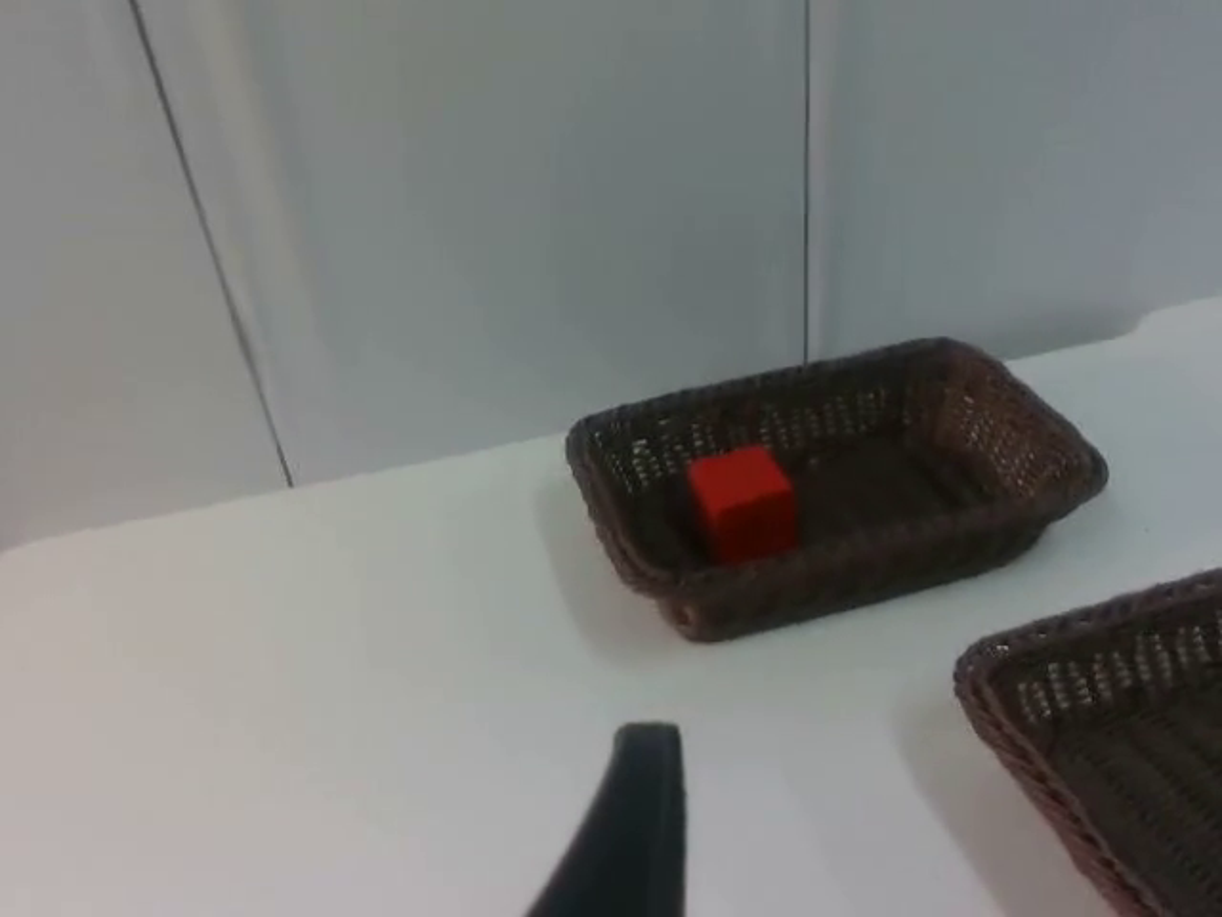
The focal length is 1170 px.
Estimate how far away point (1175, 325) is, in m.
0.93
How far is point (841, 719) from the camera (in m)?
0.63
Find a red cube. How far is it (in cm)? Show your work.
Location: (745, 491)
Opposite edges: (701, 516), (793, 491)
Size in pixels = sqrt((793 - 701)^2 + (516 - 491)^2) = 95 px
True size ≈ 5.6 cm
Distance from the camera = focal length * true size / size in pixels = 1170 * 5.6 / 95 = 69.0 cm
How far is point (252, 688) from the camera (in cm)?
68.8
